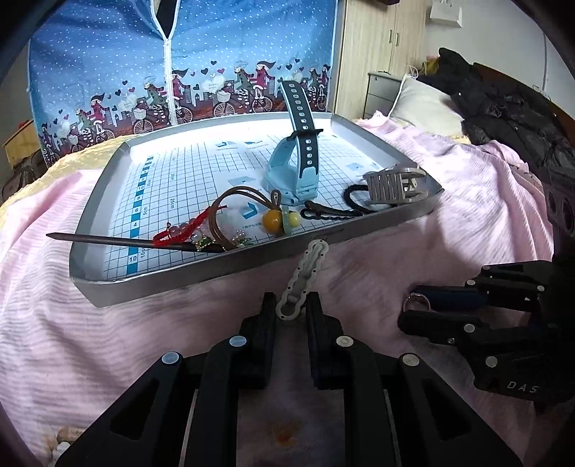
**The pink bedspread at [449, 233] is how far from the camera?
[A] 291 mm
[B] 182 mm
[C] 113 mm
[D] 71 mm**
B

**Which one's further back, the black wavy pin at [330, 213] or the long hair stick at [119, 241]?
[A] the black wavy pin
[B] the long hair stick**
A

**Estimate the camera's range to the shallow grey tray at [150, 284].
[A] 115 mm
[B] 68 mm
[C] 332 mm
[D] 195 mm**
A

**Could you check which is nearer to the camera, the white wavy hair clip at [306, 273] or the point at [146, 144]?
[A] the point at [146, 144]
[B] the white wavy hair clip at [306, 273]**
B

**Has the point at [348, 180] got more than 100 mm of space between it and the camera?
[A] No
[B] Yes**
B

